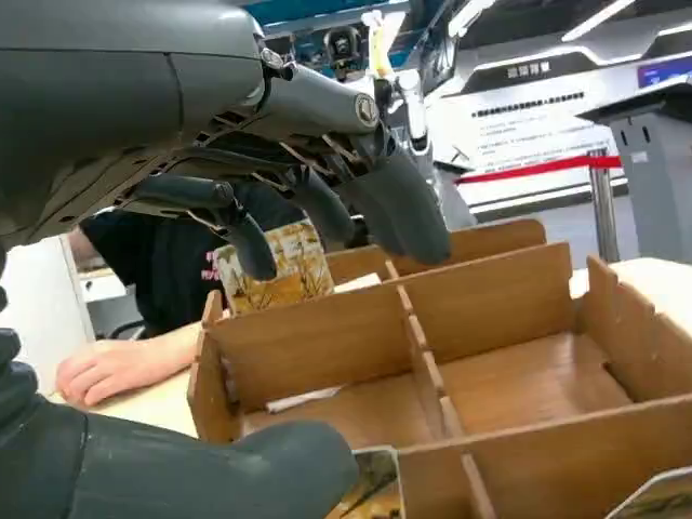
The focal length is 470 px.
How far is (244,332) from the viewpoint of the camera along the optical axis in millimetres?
230

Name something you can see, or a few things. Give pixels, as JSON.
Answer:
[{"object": "card", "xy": [281, 265]}]

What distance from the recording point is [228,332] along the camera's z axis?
0.23 meters

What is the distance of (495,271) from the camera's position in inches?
9.05

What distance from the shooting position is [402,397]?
230 millimetres

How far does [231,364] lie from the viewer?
0.23 m
